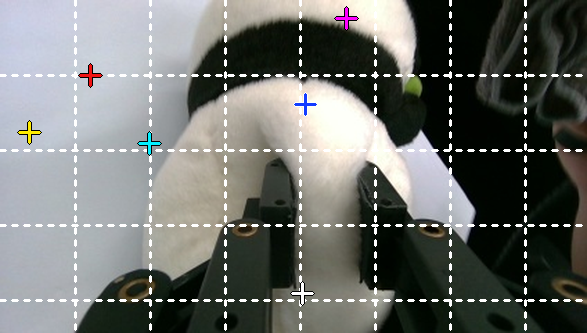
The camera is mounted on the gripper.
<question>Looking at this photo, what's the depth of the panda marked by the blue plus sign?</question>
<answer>3.8 inches</answer>
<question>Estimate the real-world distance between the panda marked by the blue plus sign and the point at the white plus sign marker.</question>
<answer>2.4 inches</answer>
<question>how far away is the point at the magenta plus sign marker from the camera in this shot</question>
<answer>5.1 inches</answer>
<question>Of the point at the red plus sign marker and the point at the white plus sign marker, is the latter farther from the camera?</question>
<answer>no</answer>
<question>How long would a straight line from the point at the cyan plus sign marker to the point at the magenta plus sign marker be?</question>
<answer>5.9 inches</answer>
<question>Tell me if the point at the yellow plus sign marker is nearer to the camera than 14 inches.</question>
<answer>yes</answer>
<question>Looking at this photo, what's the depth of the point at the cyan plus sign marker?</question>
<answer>8.0 inches</answer>
